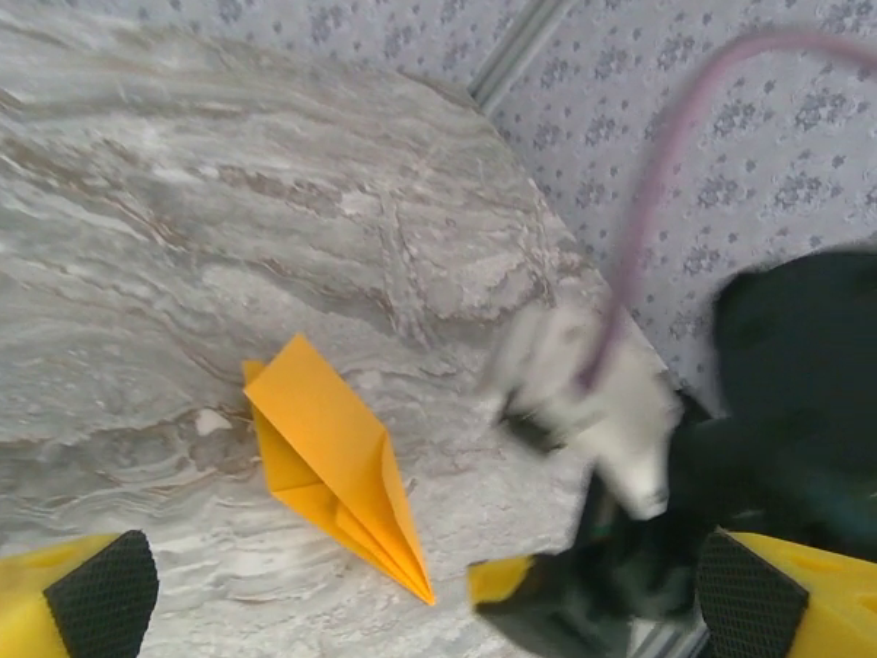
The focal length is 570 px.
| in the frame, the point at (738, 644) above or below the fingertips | Below. |
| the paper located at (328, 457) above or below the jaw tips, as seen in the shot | Above. |
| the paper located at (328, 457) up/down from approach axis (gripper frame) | 14.6 cm down. |
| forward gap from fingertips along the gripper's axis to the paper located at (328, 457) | 22.8 cm. |
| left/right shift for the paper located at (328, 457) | 6.1 cm left. |
